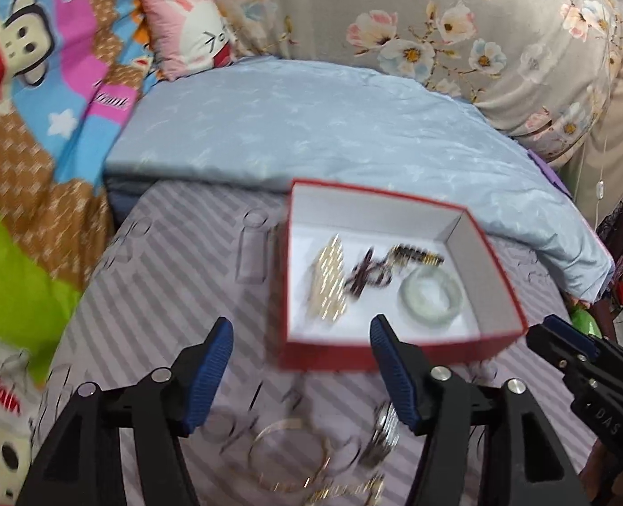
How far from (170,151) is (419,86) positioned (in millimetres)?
965

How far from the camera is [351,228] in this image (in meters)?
0.330

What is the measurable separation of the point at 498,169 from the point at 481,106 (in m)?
0.574

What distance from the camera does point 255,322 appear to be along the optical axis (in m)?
0.232

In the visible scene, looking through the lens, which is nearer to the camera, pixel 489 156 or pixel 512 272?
pixel 512 272

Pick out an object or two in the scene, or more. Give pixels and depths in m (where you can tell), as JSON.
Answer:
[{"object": "pale green bangle", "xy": [432, 299]}, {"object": "gold bangle", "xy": [289, 456]}, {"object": "red box", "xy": [348, 358], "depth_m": 0.184}, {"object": "dark red bead string", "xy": [367, 272]}, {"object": "pearl strand", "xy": [329, 286]}, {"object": "watch", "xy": [383, 434], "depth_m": 0.181}]

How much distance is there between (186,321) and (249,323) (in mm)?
56

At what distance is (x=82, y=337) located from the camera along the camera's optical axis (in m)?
0.175

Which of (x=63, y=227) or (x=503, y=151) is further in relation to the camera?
(x=503, y=151)

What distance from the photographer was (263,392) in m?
0.191

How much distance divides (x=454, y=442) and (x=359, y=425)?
0.166 m

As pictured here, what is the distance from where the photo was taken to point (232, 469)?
0.474ft

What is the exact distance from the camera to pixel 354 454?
0.550 ft

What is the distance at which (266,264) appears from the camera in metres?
0.277

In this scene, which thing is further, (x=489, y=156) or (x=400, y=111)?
(x=400, y=111)

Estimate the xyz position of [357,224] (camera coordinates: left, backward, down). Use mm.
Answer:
(-55, -327, -34)

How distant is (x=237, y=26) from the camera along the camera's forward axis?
2.414 ft

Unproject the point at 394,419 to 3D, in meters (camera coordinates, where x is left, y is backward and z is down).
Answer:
(-0.070, -0.191, 0.138)
